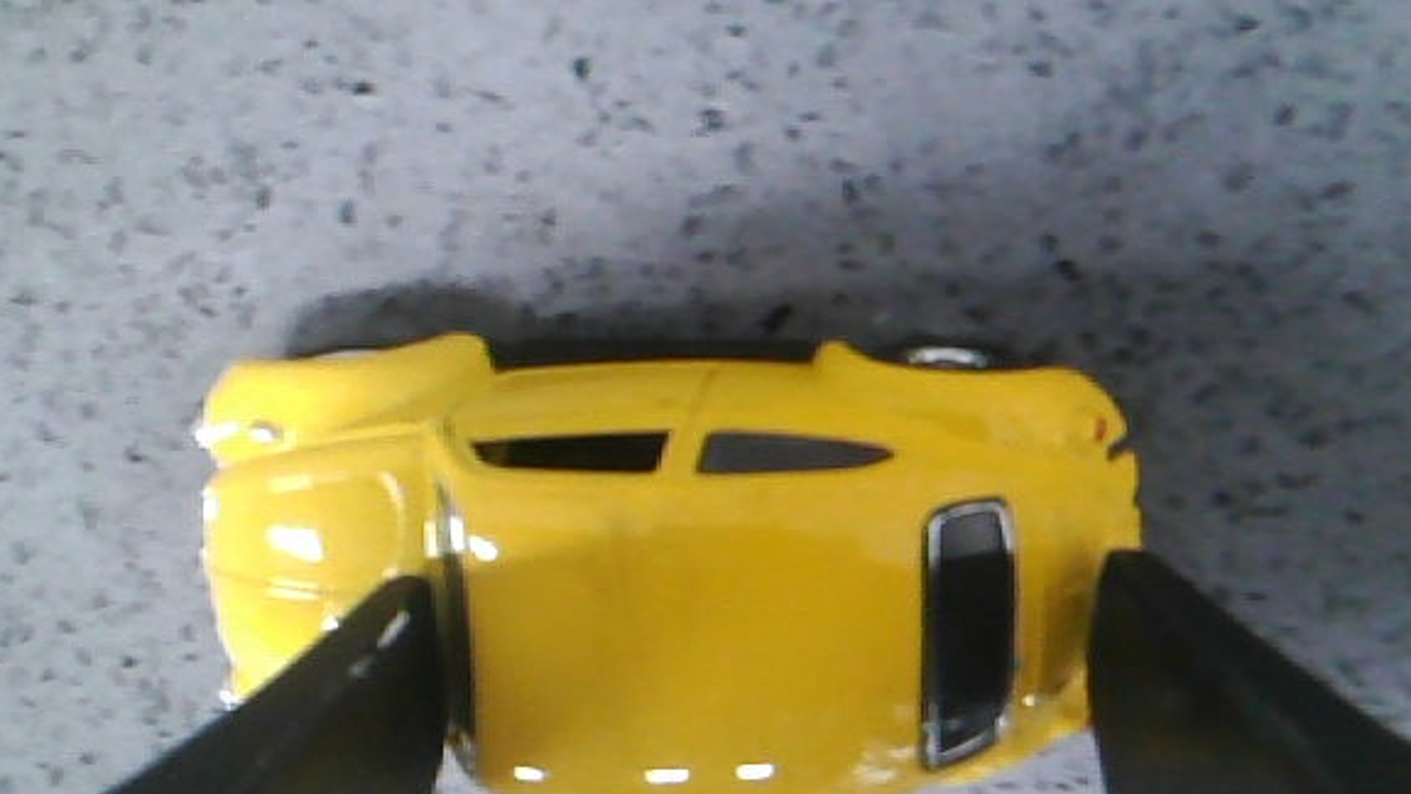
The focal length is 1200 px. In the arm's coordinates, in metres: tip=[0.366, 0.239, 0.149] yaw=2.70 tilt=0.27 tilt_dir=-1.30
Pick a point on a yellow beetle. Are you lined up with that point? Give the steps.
Yellow beetle: at (738, 586)
Going straight down, the gripper lands at: (792, 655)
Offset right in the image ≈ -0.004 m
Offset up in the image ≈ 0.010 m
Image right, in the arm's axes = (cos(yaw), sin(yaw)) = (cos(2.70), sin(2.70)) = (-0.904, 0.427)
Image up, in the arm's axes = (-sin(yaw), cos(yaw)) = (-0.427, -0.904)
Move = offset right × image right + offset up × image up = -0.004 × (-0.904, 0.427) + 0.010 × (-0.427, -0.904) = (-0.001, -0.011) m
New position = tip + move = (0.366, 0.239) + (-0.001, -0.011) = (0.365, 0.228) m
Length of the move = √((-0.001)² + (-0.011)²) = 0.011 m
Lined up (within 0.02 m)? 0.011 < 0.02, so yes
